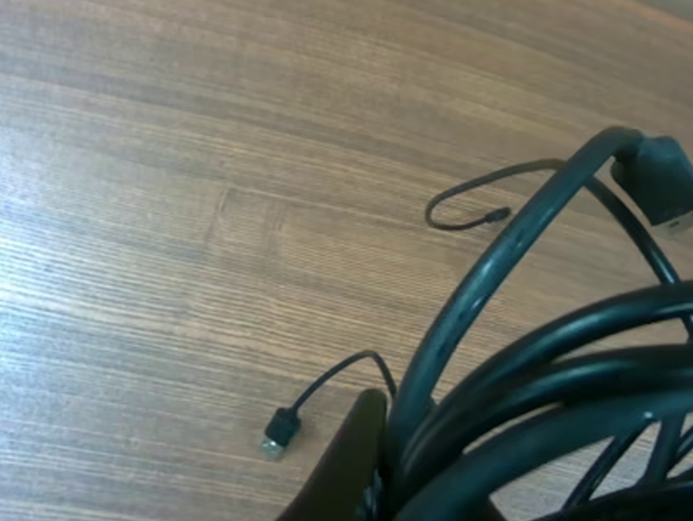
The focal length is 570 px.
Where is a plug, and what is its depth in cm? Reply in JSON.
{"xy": [282, 429], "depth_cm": 30.3}
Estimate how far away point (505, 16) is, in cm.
46.1
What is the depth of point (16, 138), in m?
0.33
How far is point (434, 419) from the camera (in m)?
0.08
